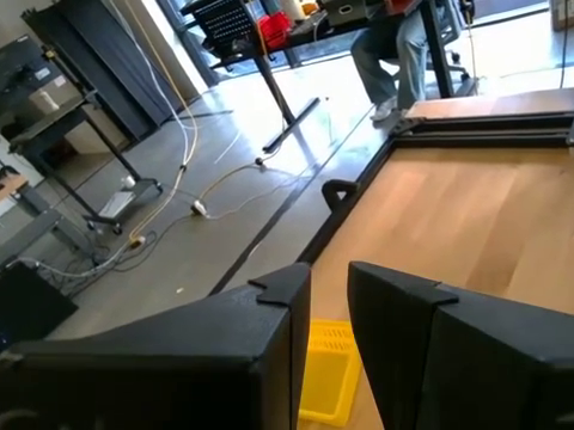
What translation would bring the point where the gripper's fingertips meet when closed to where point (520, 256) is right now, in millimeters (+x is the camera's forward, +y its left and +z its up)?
(387, -293, -34)

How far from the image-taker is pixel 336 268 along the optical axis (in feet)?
2.010

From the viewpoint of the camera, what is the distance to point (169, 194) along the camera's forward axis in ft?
8.907

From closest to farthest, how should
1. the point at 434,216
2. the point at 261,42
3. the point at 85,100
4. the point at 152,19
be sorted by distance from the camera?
the point at 434,216, the point at 261,42, the point at 85,100, the point at 152,19

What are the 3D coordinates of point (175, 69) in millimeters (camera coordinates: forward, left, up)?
(3517, 1014, 1319)

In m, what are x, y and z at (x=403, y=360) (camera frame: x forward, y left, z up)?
(0.070, -0.021, -0.026)

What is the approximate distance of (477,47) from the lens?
2530 mm

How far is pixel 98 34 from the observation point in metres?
3.238

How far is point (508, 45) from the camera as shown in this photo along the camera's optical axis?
236.9 cm

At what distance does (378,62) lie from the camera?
219.8 centimetres

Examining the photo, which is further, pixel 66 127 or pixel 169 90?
pixel 169 90

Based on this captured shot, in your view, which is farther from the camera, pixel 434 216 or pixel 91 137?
pixel 91 137

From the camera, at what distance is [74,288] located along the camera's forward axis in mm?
2263

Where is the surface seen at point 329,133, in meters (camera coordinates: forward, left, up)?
(2.447, -0.269, 0.517)

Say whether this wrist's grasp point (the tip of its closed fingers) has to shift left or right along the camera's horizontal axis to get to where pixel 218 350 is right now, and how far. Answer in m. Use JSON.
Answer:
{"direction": "left", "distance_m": 0.019}

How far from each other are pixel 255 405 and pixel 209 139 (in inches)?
126.88

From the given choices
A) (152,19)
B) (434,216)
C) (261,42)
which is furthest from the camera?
(152,19)

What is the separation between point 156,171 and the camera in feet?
10.041

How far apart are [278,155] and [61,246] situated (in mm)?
1556

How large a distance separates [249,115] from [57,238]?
5.425 ft

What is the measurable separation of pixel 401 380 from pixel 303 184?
2.073 m

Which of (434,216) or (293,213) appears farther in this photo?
(293,213)

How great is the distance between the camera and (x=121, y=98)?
3.440 metres

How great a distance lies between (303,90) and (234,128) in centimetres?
63.1

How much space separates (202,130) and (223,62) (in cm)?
128.1

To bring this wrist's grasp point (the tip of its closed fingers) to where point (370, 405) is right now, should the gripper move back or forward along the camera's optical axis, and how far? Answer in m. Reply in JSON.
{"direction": "forward", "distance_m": 0.324}

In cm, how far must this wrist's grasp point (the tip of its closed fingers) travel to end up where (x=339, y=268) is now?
50.8
